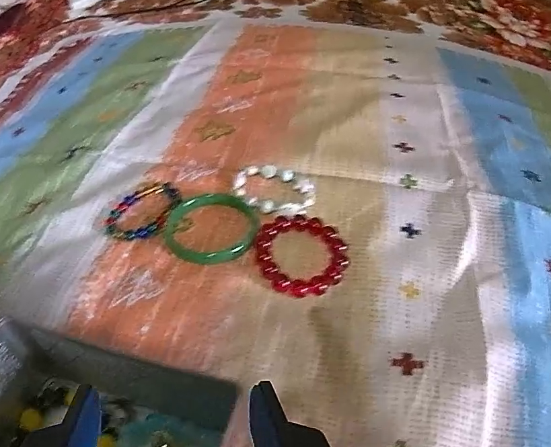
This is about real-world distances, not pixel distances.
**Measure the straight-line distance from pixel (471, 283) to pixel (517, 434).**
11.2 centimetres

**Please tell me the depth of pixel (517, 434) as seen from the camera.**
19.4 centimetres

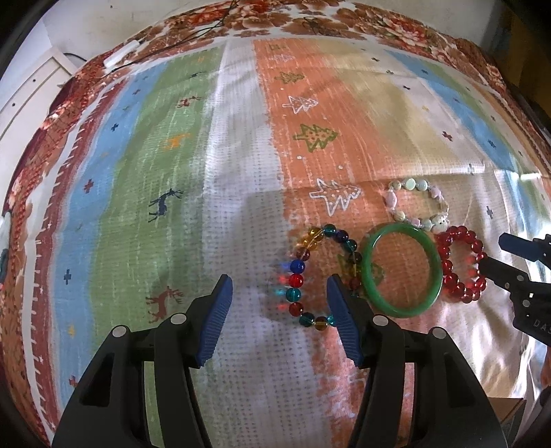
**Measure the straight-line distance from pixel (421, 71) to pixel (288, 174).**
43.8 centimetres

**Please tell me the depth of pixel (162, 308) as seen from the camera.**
12.5 centimetres

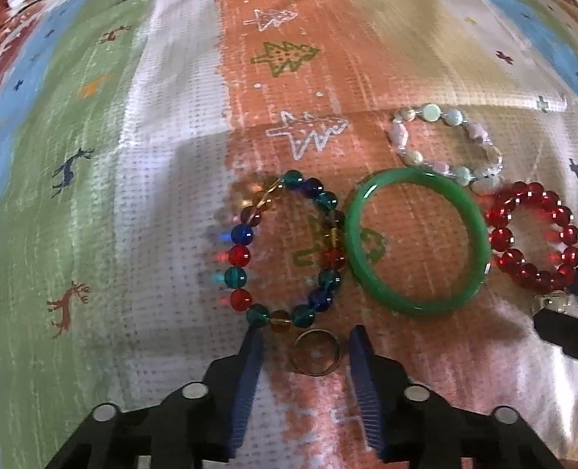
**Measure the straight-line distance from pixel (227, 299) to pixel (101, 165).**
10.9 centimetres

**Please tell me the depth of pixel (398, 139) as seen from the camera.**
14.8 centimetres

